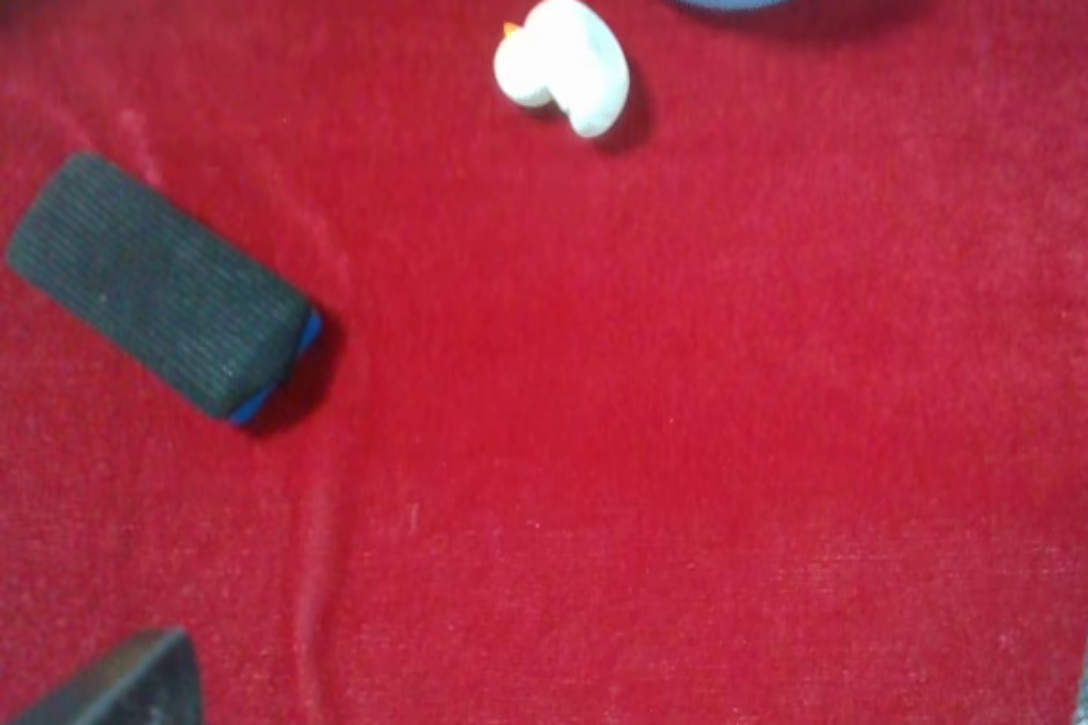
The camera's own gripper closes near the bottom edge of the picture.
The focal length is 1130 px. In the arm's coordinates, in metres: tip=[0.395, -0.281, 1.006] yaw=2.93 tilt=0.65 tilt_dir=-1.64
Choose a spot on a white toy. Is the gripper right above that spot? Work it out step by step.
White toy: at (560, 59)
Going straight down, the gripper lands at: (704, 705)
Offset right in the picture ≈ -0.045 m
Offset up in the picture ≈ 0.237 m
Picture right, in the arm's axes = (cos(yaw), sin(yaw)) = (cos(2.93), sin(2.93)) = (-0.978, 0.210)
Picture up, in the arm's axes = (-sin(yaw), cos(yaw)) = (-0.210, -0.978)
Move = offset right * picture right + offset up * picture up = -0.045 * (-0.978, 0.210) + 0.237 * (-0.210, -0.978) = (-0.006, -0.241) m
Goal = tip + move = (0.395, -0.281) + (-0.006, -0.241) = (0.389, -0.522) m
Length of the move = sqrt((-0.006)^2 + (-0.241)^2) = 0.241 m
Lined up (within 0.02 m)? 0.241 >= 0.02, so no
